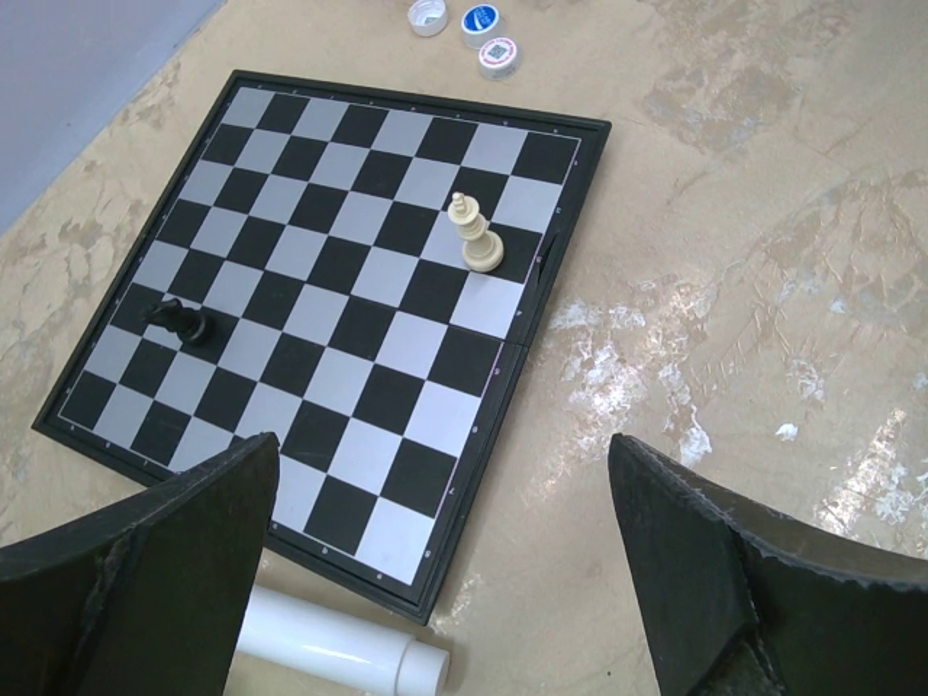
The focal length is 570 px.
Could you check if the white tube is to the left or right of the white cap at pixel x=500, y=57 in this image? Left
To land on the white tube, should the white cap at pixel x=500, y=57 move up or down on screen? Down
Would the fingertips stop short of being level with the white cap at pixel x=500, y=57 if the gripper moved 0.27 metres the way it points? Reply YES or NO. YES
